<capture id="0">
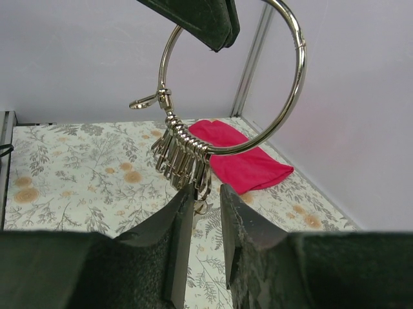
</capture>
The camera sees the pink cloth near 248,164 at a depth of 70.2 cm.
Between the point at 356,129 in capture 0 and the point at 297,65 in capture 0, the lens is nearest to the point at 297,65 in capture 0.
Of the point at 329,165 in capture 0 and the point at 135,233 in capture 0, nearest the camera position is the point at 135,233 in capture 0.
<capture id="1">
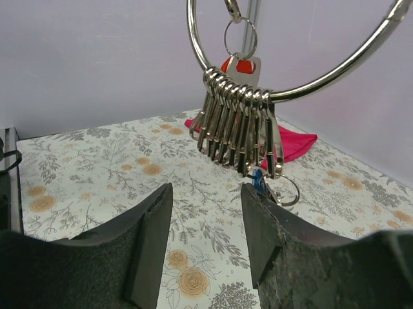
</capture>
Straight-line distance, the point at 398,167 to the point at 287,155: 26.4 cm.
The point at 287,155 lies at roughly 59.6 cm from the camera.
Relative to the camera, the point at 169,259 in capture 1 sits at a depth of 35.8 cm.
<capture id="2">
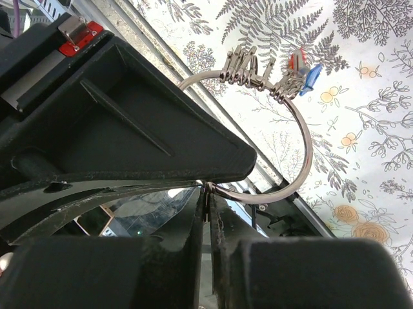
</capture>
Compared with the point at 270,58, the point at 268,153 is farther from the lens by 5.5 cm.
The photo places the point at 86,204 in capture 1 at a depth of 43.2 cm.
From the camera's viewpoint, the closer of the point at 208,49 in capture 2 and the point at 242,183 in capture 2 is the point at 208,49 in capture 2.
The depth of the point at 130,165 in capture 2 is 10.7 cm.
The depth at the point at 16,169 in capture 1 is 48.9 cm.
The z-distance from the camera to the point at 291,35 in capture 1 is 73.9 cm.
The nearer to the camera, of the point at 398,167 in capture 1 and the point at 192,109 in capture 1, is the point at 398,167 in capture 1.
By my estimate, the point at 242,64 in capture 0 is 90.6 cm from the camera.
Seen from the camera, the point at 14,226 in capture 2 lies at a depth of 11.3 cm.
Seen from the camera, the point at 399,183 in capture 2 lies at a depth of 28.8 cm.
